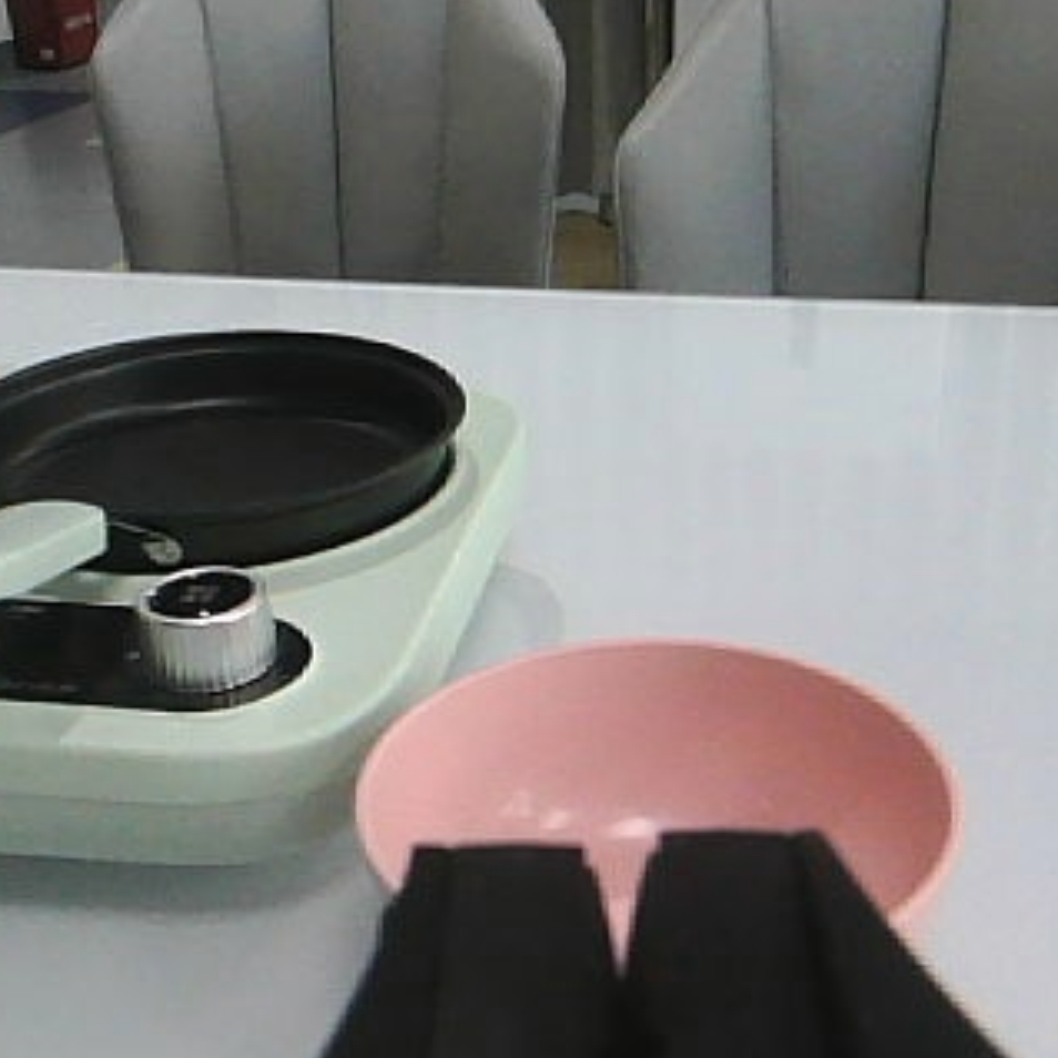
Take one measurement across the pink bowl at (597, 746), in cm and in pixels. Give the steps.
Real span ≈ 13.2 cm
Edges: (357, 788), (956, 788)
Span in pixels = 956 − 357 = 599 px
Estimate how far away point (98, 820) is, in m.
0.391
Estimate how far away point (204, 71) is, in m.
1.749
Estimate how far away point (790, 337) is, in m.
0.842
